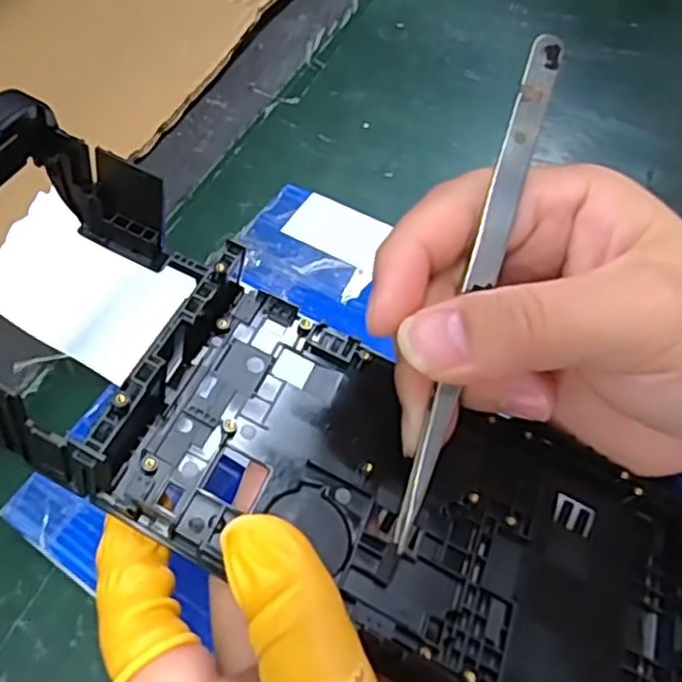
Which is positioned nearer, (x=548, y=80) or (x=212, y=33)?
(x=548, y=80)

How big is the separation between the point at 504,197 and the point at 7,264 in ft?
0.72

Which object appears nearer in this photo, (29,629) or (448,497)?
(448,497)

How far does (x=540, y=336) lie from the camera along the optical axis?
157 mm

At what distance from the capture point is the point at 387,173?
34.0 centimetres

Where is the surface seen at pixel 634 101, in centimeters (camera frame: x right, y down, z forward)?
(15.7, -13.2, 38.1)

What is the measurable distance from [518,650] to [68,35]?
0.39 m

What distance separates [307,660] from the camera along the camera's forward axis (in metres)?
0.13

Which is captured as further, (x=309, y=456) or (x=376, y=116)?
(x=376, y=116)

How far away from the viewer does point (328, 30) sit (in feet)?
1.34

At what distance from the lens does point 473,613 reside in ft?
0.57

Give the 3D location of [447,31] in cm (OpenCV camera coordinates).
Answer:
(6.5, -19.1, 41.2)

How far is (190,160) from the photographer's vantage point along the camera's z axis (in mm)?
340

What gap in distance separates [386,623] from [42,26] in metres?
0.39

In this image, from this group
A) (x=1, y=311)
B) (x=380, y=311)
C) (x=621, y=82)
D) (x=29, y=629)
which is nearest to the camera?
(x=380, y=311)

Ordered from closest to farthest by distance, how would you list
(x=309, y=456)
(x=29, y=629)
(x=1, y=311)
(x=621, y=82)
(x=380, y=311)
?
1. (x=380, y=311)
2. (x=309, y=456)
3. (x=29, y=629)
4. (x=1, y=311)
5. (x=621, y=82)

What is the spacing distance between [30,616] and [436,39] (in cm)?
36.5

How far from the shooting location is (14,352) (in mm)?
273

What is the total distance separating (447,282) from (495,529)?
63mm

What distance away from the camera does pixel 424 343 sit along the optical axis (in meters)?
0.16

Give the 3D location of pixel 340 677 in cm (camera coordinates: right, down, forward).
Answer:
(-0.1, 5.7, 12.7)

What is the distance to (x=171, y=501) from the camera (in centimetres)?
17.0

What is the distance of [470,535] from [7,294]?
211 millimetres
